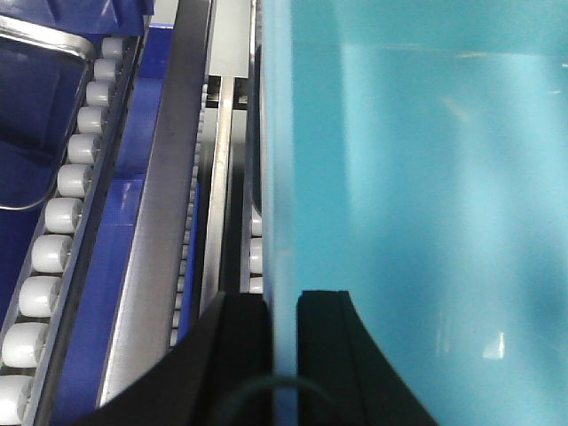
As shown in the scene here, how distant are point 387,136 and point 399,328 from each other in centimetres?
9.3

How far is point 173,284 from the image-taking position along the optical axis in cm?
31.4

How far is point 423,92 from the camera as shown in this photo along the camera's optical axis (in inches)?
8.49

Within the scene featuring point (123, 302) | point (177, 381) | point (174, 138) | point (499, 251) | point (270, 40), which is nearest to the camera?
point (177, 381)

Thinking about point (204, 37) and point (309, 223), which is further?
point (204, 37)

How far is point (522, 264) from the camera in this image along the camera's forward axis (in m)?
0.21

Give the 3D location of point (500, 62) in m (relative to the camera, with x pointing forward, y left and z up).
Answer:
(0.227, -0.118, 0.067)

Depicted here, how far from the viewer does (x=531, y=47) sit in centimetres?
22.8

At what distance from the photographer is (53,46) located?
0.50 metres

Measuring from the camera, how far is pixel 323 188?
0.732 ft

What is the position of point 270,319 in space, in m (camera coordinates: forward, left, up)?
(0.099, 0.000, -0.029)

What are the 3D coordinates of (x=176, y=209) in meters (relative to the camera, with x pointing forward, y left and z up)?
(0.349, 0.075, -0.014)

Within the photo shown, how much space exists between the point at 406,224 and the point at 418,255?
16 mm

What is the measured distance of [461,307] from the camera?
0.21m

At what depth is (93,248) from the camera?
385 mm

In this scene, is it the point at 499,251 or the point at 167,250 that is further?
the point at 167,250

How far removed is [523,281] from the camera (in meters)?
0.21

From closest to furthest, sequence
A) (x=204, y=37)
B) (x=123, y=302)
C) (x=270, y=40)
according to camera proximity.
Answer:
(x=270, y=40), (x=123, y=302), (x=204, y=37)

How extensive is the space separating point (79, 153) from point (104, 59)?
0.13m

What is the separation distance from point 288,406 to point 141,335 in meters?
0.24

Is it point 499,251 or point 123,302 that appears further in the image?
point 123,302

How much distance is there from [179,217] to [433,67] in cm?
21.3

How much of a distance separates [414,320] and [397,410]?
0.15 meters
